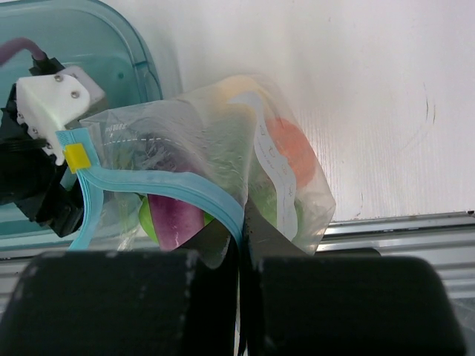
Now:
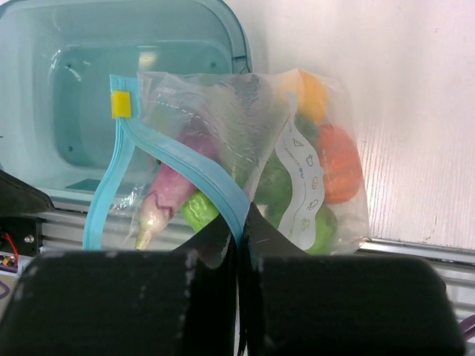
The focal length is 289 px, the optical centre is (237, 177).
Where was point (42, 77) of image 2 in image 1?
out of view
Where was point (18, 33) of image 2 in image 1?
out of view
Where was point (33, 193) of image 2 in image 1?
moved
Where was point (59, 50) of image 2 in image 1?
out of view
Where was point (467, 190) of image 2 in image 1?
[383, 164]
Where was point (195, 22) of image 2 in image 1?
[91, 33]
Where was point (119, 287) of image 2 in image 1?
on the gripper
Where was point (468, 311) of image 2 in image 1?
hidden
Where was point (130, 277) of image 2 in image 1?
on the gripper
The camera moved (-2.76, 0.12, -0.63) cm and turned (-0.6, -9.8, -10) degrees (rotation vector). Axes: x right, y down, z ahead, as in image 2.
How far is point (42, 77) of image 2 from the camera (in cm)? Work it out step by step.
Same point in image 1: out of view, so can't triangulate
Depth by eye ≈ 44.0 cm
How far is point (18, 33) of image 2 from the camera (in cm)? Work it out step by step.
Same point in image 1: out of view, so can't triangulate
Depth by eye ≈ 39.2 cm
